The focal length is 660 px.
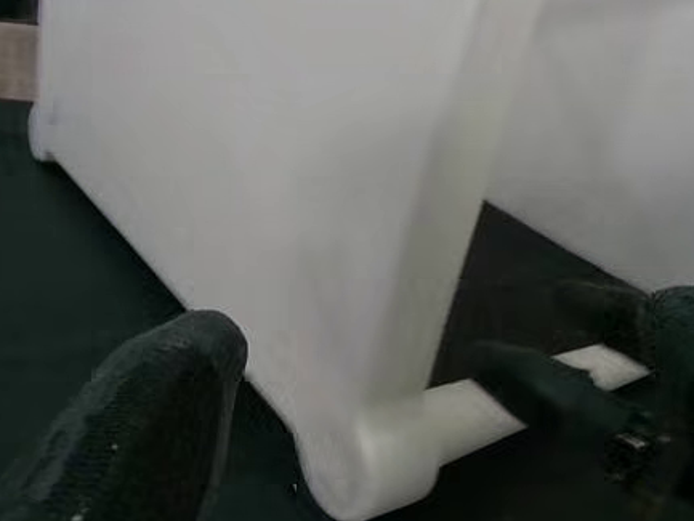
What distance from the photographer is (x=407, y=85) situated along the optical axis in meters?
0.207

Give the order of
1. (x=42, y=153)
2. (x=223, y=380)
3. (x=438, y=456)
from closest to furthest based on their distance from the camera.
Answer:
(x=223, y=380), (x=438, y=456), (x=42, y=153)

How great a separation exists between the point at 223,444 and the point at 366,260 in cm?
13.7

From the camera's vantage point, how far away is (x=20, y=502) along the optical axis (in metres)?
0.064

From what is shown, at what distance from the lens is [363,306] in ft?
0.765

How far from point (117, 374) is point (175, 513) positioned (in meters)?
0.017

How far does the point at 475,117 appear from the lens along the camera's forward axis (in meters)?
0.199

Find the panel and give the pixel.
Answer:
(271, 111)

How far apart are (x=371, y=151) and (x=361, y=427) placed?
0.103 meters

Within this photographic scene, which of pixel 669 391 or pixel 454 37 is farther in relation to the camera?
pixel 454 37

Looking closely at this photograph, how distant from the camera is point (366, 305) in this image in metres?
0.232

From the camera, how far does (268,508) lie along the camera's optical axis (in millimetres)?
250

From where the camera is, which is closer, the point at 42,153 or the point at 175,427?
the point at 175,427

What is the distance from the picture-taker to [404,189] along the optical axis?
0.692ft

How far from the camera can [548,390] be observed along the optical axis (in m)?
0.214

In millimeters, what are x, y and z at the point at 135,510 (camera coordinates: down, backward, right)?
(26, -69, -22)

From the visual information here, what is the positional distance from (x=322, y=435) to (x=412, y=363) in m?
0.050

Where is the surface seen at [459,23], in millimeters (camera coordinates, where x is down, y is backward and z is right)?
(-70, -190, 33)
